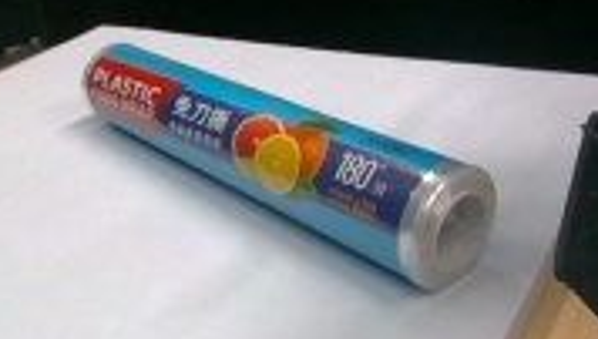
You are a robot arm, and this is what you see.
**Compare the depth of the spot at pixel [451, 330] and the spot at pixel [78, 88]. Which is farther?**
the spot at pixel [78, 88]

**What's the camera depth reading for the spot at pixel [549, 216]?**
420 millimetres

**Give me the range from the camera to the spot at pixel [246, 250].**
396 millimetres

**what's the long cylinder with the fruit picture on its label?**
a roll of plastic wrap

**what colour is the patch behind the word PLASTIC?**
The patch behind that word is red.

**How far off is the roll seen at [287, 159] from whoever took this picture?**
388 millimetres

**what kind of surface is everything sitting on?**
It's a flat, smooth white surface.

